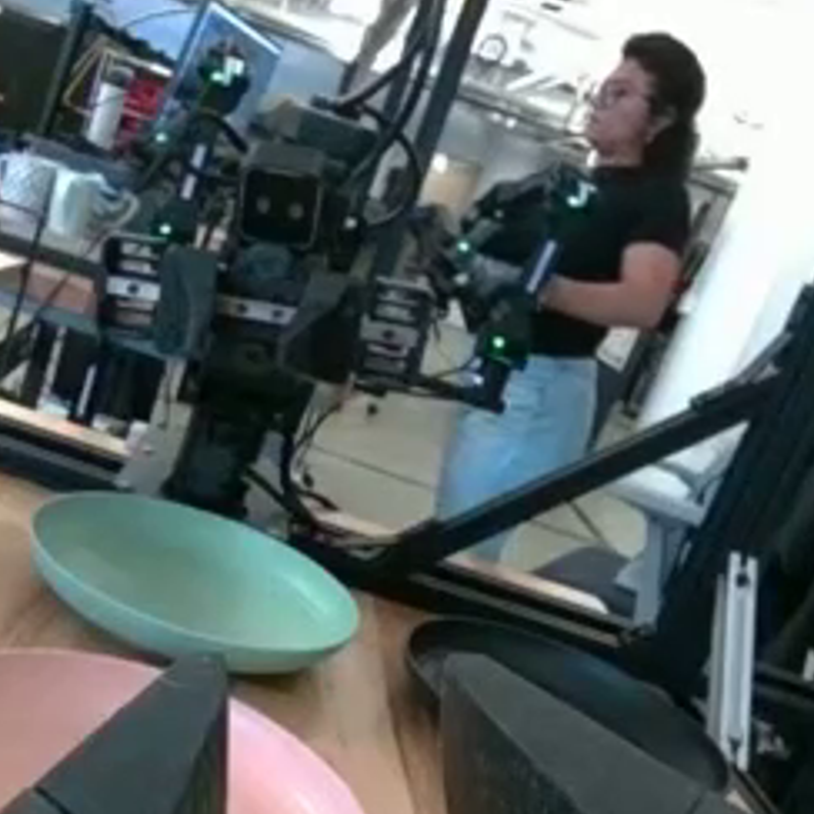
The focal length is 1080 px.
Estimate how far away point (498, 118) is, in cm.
407.9
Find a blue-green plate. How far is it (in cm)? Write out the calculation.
Pixel: (181, 578)
Edge pixels: (35, 541), (356, 633)
Size in pixels = √((356 − 35)² + (633 − 541)²) = 334 px
True size ≈ 18.6 cm
Depth = focal length × true size / size in pixels = 1080 × 18.6 / 334 = 60.1 cm
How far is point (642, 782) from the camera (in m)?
0.076
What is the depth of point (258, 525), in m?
0.782
